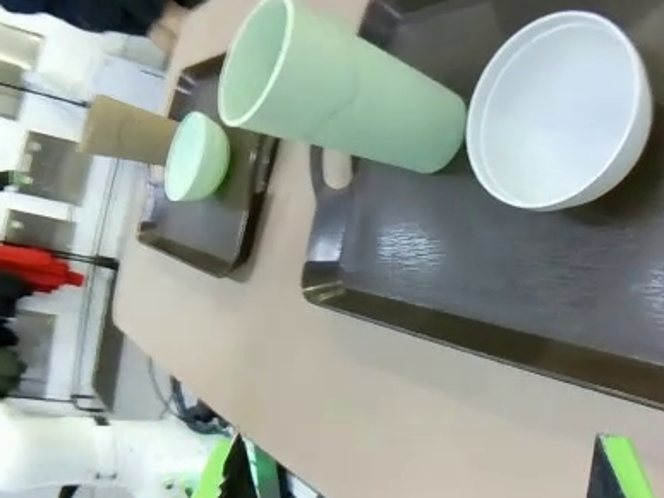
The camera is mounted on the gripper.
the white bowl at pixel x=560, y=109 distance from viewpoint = 0.36 meters
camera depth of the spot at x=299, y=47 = 0.35 meters
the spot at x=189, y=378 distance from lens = 0.78 meters
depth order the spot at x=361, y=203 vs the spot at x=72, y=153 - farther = The spot at x=72, y=153
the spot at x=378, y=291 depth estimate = 0.49 meters
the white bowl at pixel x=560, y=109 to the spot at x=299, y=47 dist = 0.16 meters
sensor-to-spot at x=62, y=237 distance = 3.95 meters
